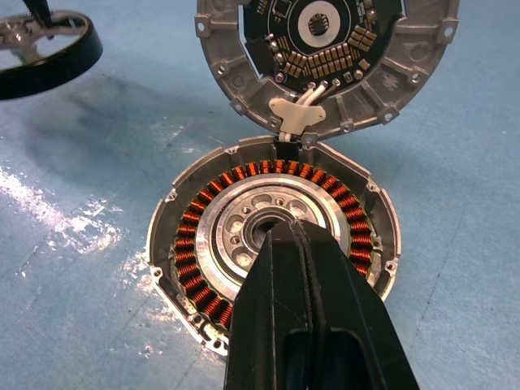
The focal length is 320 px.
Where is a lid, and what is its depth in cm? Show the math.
Position in the image: (335, 67)
Opposite edges: (211, 70), (433, 70)
Size in the image = 433 − 211 = 222 px
Physical size ≈ 8.6 cm
Depth = focal length × physical size ÷ size in the image = 320 × 8.6 ÷ 222 = 12.4 cm
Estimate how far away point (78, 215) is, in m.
0.18
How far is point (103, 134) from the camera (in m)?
0.21
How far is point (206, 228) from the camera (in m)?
0.13
